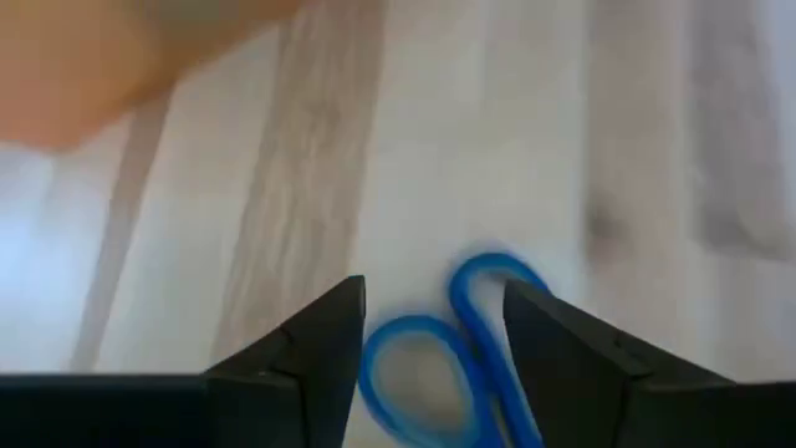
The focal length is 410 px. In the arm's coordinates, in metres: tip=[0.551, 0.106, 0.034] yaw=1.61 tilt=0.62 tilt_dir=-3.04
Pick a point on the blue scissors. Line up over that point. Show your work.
Blue scissors: pixel (449, 342)
Where the gripper would land: (430, 305)
Gap right in the picture ≈ 0.006 m
Gap up in the picture ≈ -0.013 m
Picture right, in the arm's axes = (cos(yaw), sin(yaw)) = (cos(1.61), sin(1.61)) = (-0.039, 0.999)
Picture up, in the arm's axes = (-sin(yaw), cos(yaw)) = (-0.999, -0.039)
Move = gap right × picture right + gap up × picture up = 0.006 × (-0.039, 0.999) + (-0.013) × (-0.999, -0.039) = (0.013, 0.007) m
Goal = tip + move = (0.551, 0.106) + (0.013, 0.007) = (0.564, 0.113) m
Distance to move = √(0.013² + 0.007²) = 0.015 m
Lined up already (within 0.02 m)? 0.015 < 0.02, so yes
